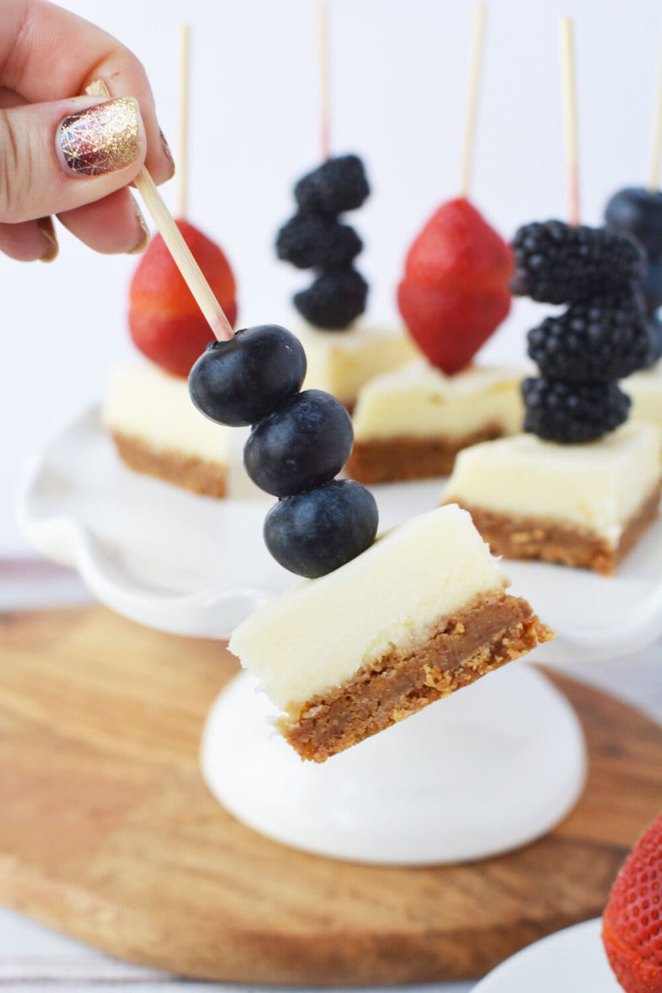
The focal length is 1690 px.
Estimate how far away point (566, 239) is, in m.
0.352
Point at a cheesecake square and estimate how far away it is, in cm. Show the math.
Location: (384, 635)
Edge pixels: (268, 694), (503, 575)
Span in pixels = √((503 - 268)² + (694 - 575)²) = 263 px
Real span ≈ 4.0 cm
Distance = focal length × real span / span in pixels = 1690 × 4.0 / 263 = 25.7 cm
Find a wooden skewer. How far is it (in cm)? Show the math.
Location: (177, 242)
Edge pixels: (93, 83), (226, 339)
Span in pixels = √((226 - 93)² + (339 - 83)²) = 288 px
Real span ≈ 4.2 cm
Distance = focal length × real span / span in pixels = 1690 × 4.2 / 288 = 24.6 cm
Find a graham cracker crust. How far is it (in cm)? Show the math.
Location: (415, 676)
Edge pixels: (290, 744), (532, 613)
Span in pixels = √((532 - 290)² + (744 - 613)²) = 275 px
Real span ≈ 4.2 cm
Distance = focal length × real span / span in pixels = 1690 × 4.2 / 275 = 25.8 cm
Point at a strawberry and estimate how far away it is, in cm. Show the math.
Location: (455, 284)
Edge pixels: (445, 371), (465, 200)
Span in pixels = √((465 - 445)² + (371 - 200)²) = 172 px
Real span ≈ 4.2 cm
Distance = focal length × real span / span in pixels = 1690 × 4.2 / 172 = 41.3 cm
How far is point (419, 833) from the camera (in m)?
0.374
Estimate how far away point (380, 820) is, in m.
0.377
